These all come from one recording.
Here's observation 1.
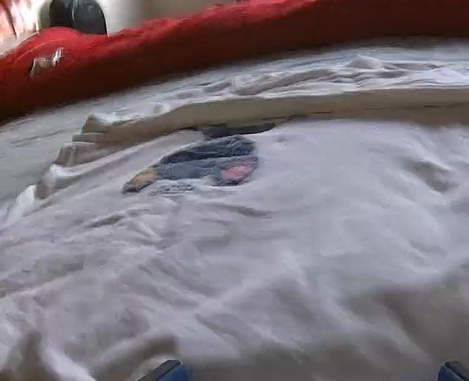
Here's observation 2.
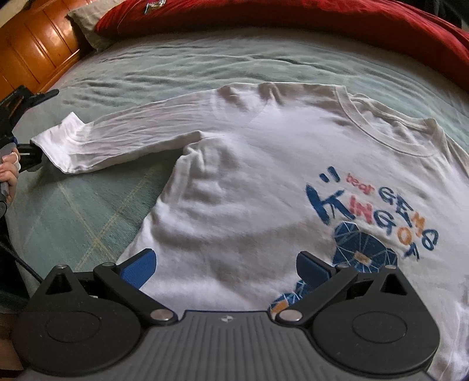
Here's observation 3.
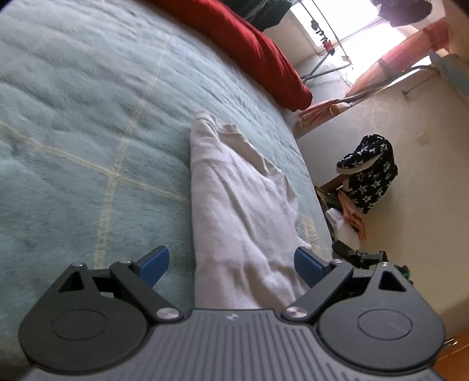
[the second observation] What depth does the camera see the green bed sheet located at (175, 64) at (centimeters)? 39.8
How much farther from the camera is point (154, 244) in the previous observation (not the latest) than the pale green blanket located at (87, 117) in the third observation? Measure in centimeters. 4.8
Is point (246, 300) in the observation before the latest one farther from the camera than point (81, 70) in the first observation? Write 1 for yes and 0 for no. 0
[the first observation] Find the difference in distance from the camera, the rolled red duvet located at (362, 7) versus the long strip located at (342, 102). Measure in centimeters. 38.1
